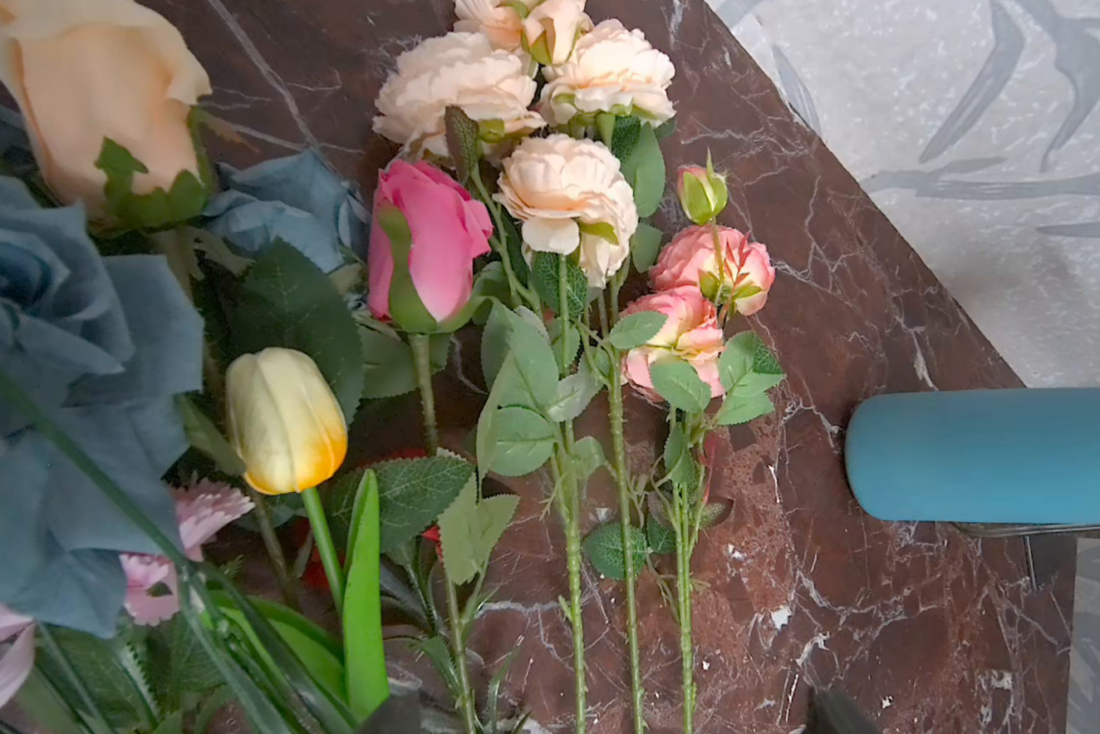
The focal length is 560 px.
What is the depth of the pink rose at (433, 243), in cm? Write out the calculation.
Real size: about 4.3 cm
Edges: (370, 236), (487, 249)
Size in pixels = sqrt((487 - 370)^2 + (249 - 236)^2) = 118 px
Distance = focal length * real size / size in pixels = 560 * 4.3 / 118 = 20.4 cm
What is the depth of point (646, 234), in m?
0.347
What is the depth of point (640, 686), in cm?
32.7
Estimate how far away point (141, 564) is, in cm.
14.3
